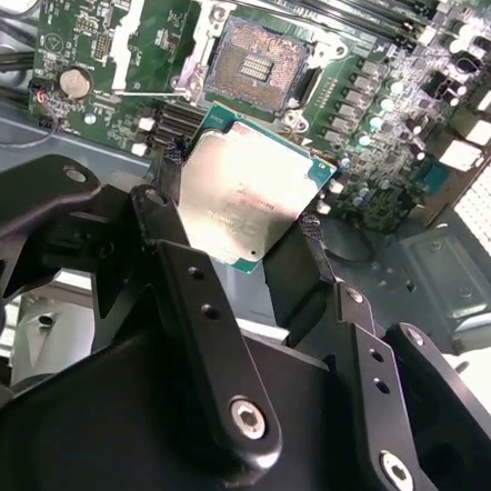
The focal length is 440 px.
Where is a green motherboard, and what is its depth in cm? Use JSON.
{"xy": [348, 58], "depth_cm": 28.8}
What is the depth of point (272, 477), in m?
0.06
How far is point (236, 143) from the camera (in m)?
0.14
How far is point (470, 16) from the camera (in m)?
0.27
